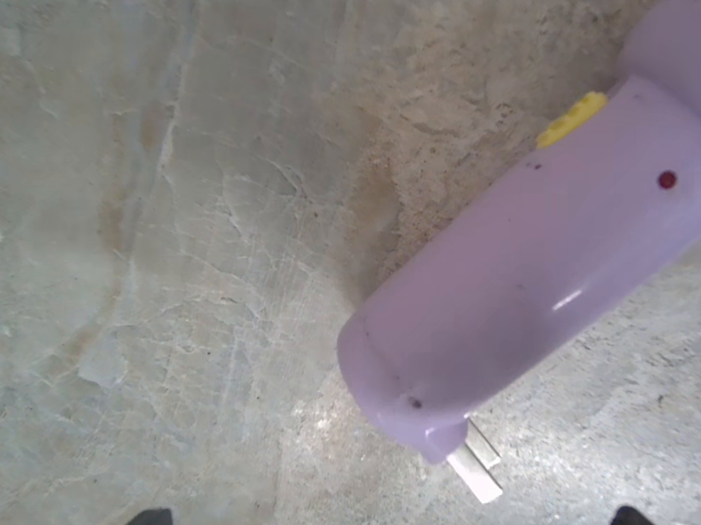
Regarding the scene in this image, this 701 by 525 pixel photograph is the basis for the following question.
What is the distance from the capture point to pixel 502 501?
14.7 cm

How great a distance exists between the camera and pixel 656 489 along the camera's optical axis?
0.138 m

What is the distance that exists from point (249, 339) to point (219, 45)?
0.077 metres

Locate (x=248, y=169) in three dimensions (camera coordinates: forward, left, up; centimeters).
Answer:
(13.3, 2.7, 2.4)

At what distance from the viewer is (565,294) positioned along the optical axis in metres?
0.096

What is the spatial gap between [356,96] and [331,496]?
115 mm

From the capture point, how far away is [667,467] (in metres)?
0.136

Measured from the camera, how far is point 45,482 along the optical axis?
6.69 inches

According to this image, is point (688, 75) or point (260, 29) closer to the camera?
point (688, 75)

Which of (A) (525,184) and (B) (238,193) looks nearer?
(A) (525,184)

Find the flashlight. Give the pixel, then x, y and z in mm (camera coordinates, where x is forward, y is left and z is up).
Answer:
(574, 265), at (94, -46, -1)

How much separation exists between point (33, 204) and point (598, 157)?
0.150 meters

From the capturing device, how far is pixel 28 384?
0.161m

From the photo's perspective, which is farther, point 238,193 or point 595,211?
point 238,193

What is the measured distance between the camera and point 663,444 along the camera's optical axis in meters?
0.134

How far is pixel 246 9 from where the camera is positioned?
0.122 meters

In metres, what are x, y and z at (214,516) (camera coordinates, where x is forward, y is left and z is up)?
(0.163, 0.044, -0.079)
